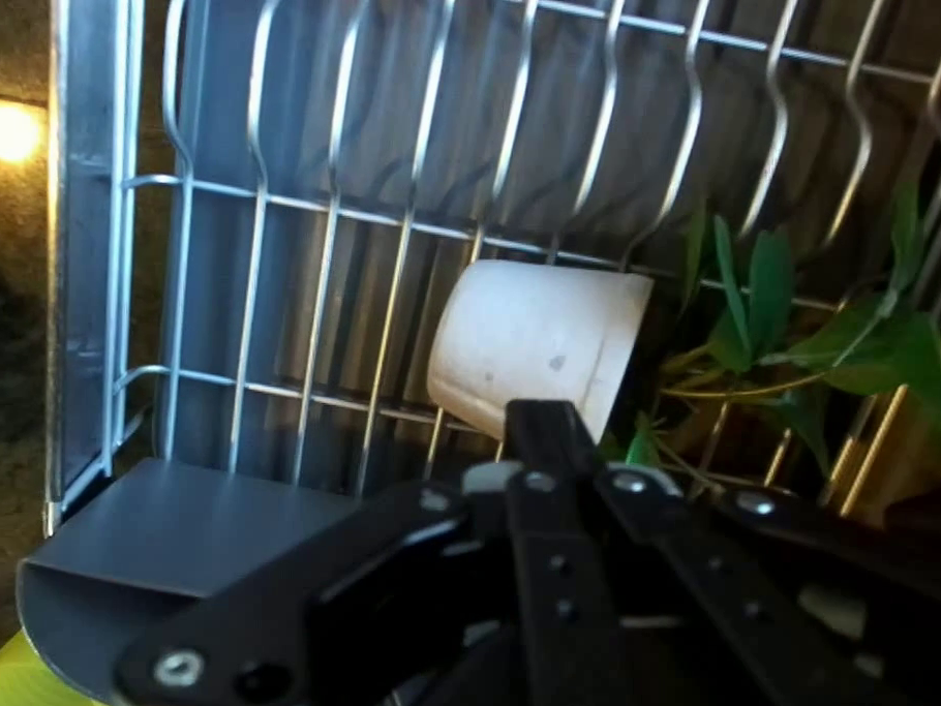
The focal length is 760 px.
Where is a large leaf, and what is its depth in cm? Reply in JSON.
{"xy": [772, 262], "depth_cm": 27.8}
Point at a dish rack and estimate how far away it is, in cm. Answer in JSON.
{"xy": [317, 148], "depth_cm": 32.0}
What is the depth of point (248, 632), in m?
0.092
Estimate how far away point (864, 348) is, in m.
0.258
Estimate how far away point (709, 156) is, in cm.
31.2
